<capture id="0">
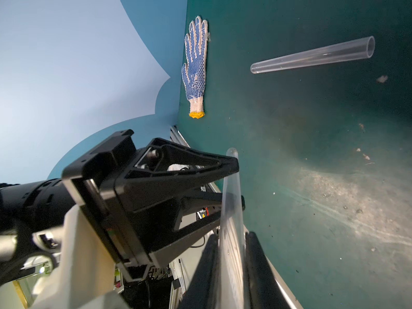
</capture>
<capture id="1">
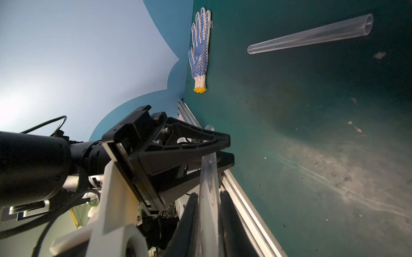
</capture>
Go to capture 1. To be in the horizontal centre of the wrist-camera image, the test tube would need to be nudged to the left.
